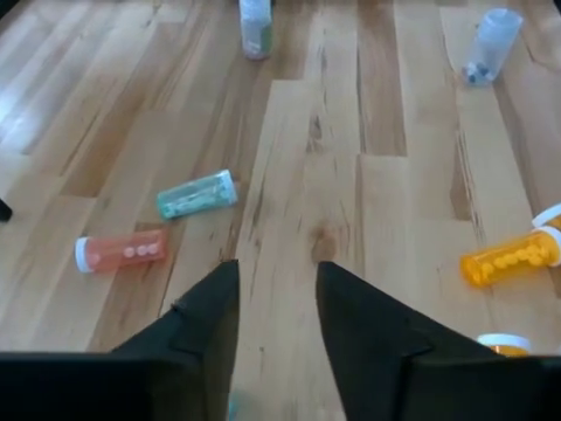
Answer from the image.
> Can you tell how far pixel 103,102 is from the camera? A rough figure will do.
about 15 inches
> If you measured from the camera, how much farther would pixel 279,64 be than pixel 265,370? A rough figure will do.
about 7 inches
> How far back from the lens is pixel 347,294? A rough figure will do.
about 3 inches
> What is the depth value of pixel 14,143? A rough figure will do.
about 14 inches
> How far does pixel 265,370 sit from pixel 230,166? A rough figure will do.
about 7 inches
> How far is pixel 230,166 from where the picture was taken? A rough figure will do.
about 13 inches
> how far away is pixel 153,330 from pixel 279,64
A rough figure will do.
about 16 inches
